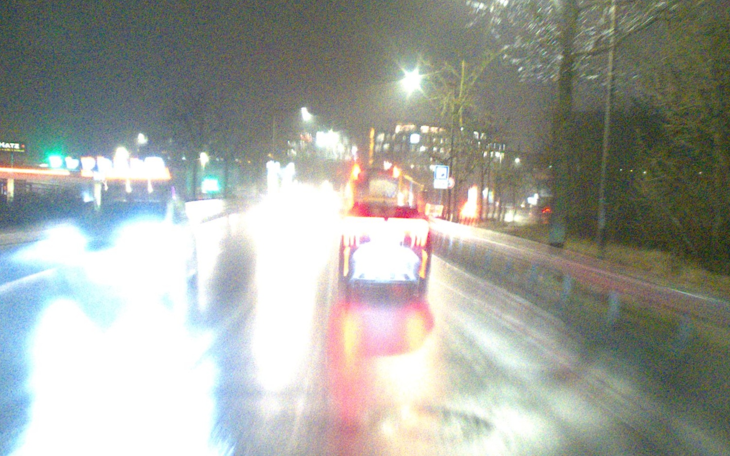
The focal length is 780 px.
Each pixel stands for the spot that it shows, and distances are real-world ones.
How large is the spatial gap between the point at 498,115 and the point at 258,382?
21.4 meters

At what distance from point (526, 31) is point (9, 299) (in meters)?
9.18

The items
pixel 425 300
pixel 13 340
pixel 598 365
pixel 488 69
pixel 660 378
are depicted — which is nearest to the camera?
pixel 660 378

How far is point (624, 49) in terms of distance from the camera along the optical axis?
1540 centimetres

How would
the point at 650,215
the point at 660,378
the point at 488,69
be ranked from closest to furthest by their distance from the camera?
1. the point at 660,378
2. the point at 488,69
3. the point at 650,215

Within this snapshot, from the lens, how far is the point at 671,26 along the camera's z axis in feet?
47.8

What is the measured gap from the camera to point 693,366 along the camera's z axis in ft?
23.9

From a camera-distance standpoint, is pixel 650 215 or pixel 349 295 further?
pixel 650 215

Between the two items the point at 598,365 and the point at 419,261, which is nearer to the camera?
the point at 598,365

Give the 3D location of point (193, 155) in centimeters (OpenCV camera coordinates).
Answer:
(-835, -339, 3832)

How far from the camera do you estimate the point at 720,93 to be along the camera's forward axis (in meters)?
22.8

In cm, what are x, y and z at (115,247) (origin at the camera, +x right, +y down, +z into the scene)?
(-407, 30, 1293)

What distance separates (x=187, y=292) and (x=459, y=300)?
452 cm

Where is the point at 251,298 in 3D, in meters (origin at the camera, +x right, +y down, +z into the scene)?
(-1.78, 1.05, 12.33)

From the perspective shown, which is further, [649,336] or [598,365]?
[649,336]

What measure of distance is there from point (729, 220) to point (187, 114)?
80.3 ft

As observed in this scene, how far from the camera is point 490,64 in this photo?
25506 mm

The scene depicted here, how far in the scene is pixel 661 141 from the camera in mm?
20708

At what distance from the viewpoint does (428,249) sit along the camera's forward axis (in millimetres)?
13536

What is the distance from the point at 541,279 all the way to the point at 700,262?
845cm

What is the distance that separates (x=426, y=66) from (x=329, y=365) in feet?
63.8

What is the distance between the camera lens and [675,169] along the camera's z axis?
21.9 m

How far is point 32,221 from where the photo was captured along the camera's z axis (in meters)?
26.4
